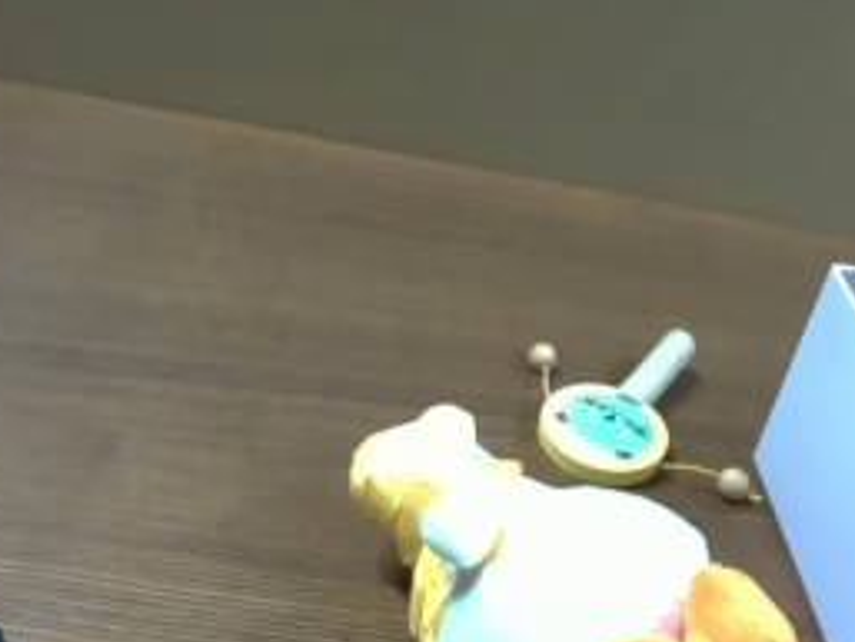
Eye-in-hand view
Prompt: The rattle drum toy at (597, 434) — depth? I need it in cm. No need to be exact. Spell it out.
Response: Forty-one centimetres.

